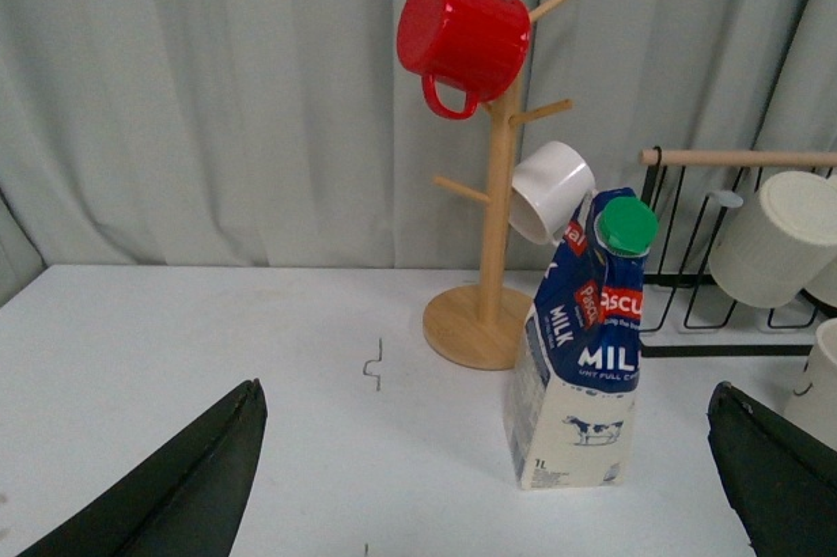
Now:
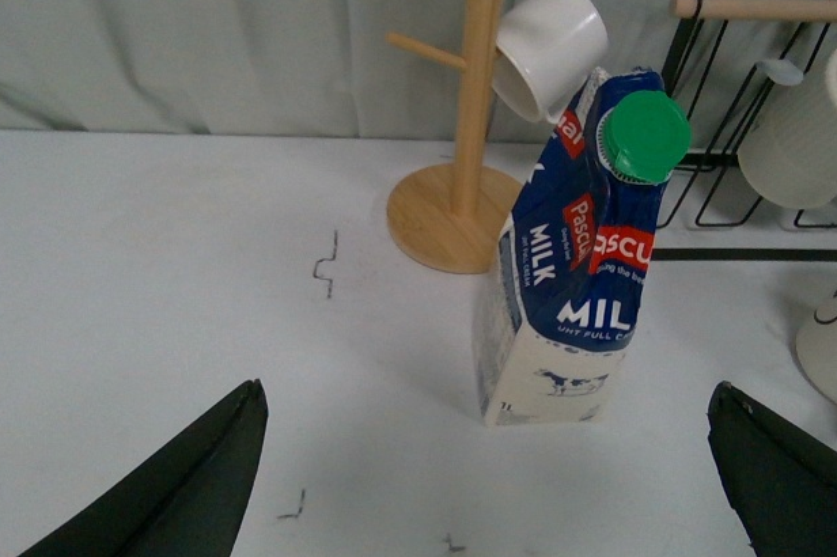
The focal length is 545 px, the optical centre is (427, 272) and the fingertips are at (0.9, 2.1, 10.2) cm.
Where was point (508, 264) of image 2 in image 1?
[535, 338]
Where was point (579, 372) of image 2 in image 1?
[599, 416]
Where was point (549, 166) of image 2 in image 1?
[561, 263]
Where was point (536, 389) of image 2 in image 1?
[565, 439]
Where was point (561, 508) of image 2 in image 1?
[595, 555]
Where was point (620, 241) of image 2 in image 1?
[618, 300]
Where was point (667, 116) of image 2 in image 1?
[640, 211]
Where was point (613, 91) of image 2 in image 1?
[602, 200]
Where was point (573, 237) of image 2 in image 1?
[584, 311]
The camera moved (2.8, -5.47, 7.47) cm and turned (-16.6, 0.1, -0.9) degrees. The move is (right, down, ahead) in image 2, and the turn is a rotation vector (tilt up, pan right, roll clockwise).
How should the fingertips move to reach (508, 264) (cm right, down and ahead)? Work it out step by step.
Match in image 1: (535, 338)
Lens distortion: small
With the camera's turn undone = (535, 338) rotated by (16.6, -0.1, 0.9) degrees = (535, 181)
Disparity in y = 181 - 264 = -83 px
Pixels from centre = 181 - 272 = -91 px
Depth = (focal length · move down - pixels from centre · move ahead) / disparity = (545 · (-5.47) - (-91) · 7.47) / (-83) = (-2981.15 - (-679.77)) / (-83) = -2301.38 / (-83) = 27.7 cm
Right of the camera = (x - centre x) · depth / focal length = (508 - 427) · 27.7 / 545 = 4.1 cm
Down from the camera = (y - centre y) · depth / focal length = (264 - 272) · 27.7 / 545 = -0.4 cm
From the fingertips = (right, down, depth) - fingertips = (4.1, -0.4, 27.7) - (0.9, 2.1, 10.2) = (3.2, -2.5, 17.5) cm
Between the fingers? no
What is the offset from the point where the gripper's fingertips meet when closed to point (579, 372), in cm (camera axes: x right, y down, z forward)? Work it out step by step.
Match in image 1: (599, 416)
Lens distortion: small
With the camera's turn undone = (599, 416) rotated by (16.6, -0.1, 0.9) degrees = (591, 257)
Disparity in y = 257 - 372 = -115 px
Pixels from centre = 257 - 272 = -15 px
Depth = (focal length · move down - pixels from centre · move ahead) / disparity = (545 · (-5.47) - (-15) · 7.47) / (-115) = (-2981.15 - (-112.05)) / (-115) = -2869.1 / (-115) = 24.9 cm
Right of the camera = (x - centre x) · depth / focal length = (579 - 427) · 24.9 / 545 = 6.9 cm
Down from the camera = (y - centre y) · depth / focal length = (372 - 272) · 24.9 / 545 = 4.6 cm
From the fingertips = (right, down, depth) - fingertips = (6.9, 4.6, 24.9) - (0.9, 2.1, 10.2) = (6.0, 2.5, 14.7) cm
Between the fingers? no
